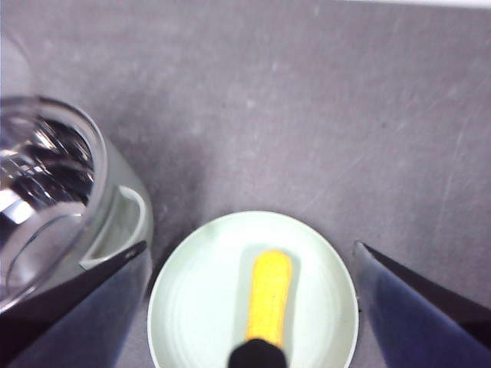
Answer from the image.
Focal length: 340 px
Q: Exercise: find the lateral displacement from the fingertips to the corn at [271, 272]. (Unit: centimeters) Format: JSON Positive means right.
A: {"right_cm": 2.0}
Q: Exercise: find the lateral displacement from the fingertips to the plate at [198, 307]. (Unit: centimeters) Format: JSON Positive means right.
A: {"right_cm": -5.4}
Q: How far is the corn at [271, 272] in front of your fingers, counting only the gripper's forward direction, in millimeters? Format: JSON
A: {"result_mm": 162}
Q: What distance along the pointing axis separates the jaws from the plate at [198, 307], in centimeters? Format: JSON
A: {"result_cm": 17.0}
